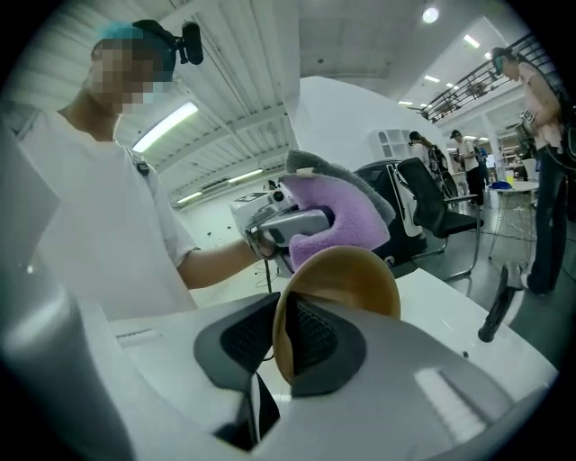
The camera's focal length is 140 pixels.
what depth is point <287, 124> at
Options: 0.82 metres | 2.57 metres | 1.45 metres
2.57 metres
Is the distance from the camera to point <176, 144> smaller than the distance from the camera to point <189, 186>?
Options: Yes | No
Yes
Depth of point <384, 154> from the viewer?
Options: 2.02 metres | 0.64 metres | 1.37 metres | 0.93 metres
2.02 metres
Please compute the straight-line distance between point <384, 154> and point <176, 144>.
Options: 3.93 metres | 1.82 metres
3.93 metres
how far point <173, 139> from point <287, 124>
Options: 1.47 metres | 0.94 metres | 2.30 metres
2.30 metres
